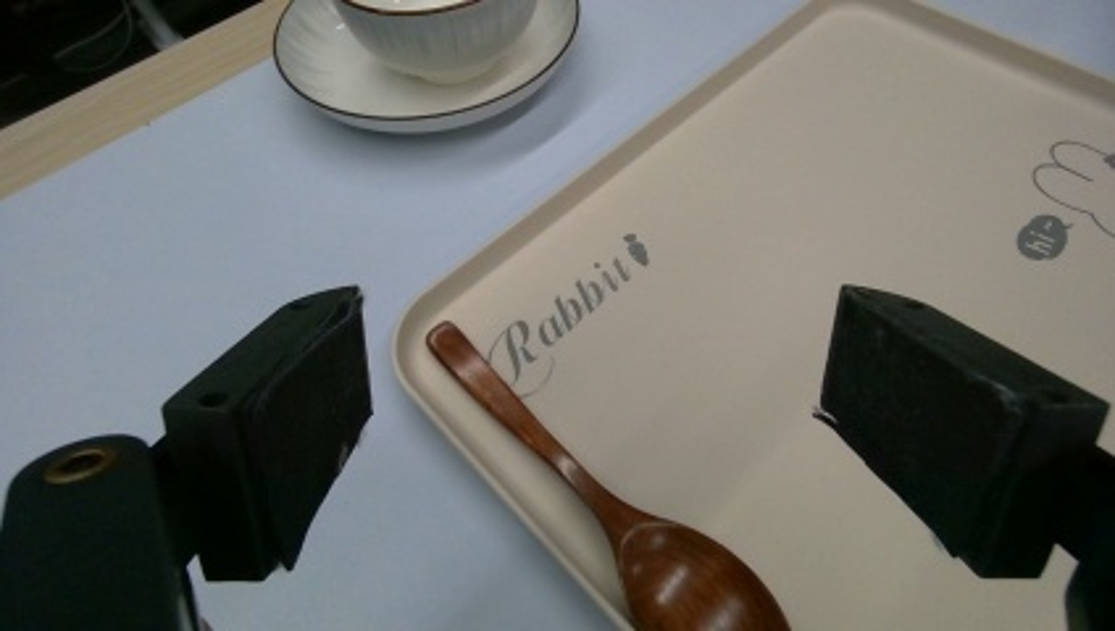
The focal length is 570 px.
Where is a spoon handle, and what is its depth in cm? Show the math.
Pixel: (458, 356)
Edge pixels: (431, 331), (628, 528)
Size in the image = sqrt((628 - 431)^2 + (528 - 331)^2) = 279 px
Physical size ≈ 11.5 cm
Depth = focal length * physical size / size in the image = 570 * 11.5 / 279 = 23.5 cm
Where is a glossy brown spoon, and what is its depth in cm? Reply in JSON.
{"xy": [695, 590], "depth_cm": 18.3}
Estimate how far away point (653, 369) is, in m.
0.243
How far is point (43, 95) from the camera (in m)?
1.397
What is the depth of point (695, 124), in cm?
31.6
